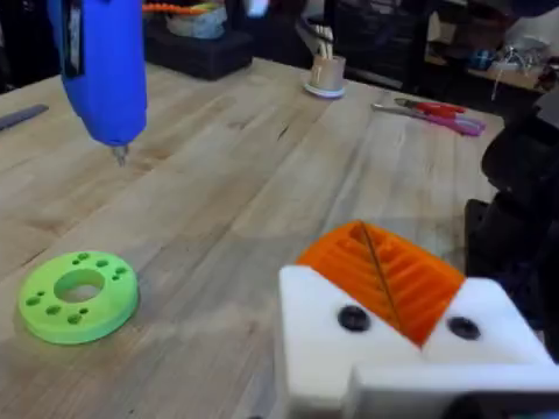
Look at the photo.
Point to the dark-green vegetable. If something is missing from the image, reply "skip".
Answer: skip
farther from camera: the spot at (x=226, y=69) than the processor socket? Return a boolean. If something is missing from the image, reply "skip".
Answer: skip
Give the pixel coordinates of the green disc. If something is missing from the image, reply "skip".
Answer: (x=77, y=298)
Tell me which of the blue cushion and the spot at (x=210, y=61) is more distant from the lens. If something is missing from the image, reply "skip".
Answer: skip
